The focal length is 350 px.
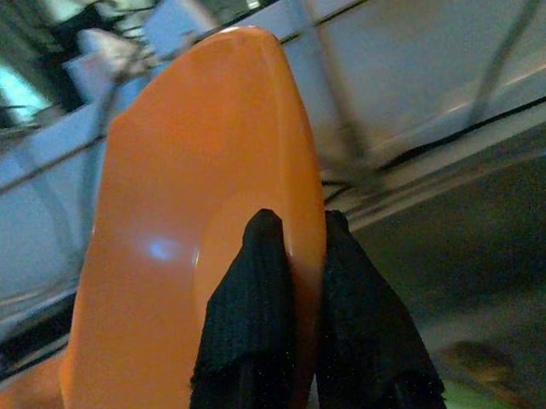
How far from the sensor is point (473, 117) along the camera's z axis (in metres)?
0.415

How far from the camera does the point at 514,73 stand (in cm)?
40.3

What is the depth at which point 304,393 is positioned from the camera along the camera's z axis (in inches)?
2.59

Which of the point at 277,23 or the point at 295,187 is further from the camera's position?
the point at 277,23

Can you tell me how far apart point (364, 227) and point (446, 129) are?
0.176 m

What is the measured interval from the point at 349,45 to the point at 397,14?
0.200ft

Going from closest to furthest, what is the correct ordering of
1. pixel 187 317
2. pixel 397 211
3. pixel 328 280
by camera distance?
pixel 328 280 < pixel 187 317 < pixel 397 211

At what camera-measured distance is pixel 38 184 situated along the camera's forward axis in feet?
1.373

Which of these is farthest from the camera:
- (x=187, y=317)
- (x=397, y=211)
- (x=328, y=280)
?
(x=397, y=211)

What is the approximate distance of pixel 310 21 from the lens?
371 mm

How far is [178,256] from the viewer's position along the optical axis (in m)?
0.223

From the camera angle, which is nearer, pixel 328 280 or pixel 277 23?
pixel 328 280

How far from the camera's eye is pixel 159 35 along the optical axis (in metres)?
0.350

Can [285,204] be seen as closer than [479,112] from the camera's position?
Yes

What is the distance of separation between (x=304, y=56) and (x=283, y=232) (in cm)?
35.0

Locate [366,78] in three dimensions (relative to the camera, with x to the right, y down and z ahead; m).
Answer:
(0.110, -0.144, 0.399)

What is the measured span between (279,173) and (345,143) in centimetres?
32.5

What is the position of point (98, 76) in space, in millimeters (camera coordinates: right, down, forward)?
(-200, -143, 385)

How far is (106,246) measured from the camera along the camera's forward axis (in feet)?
0.732

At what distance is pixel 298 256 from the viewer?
7.2cm

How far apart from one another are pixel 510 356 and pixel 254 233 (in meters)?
0.387

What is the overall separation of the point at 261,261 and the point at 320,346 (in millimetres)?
20

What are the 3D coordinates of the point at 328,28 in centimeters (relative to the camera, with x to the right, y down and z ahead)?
(6.1, -19.1, 37.4)
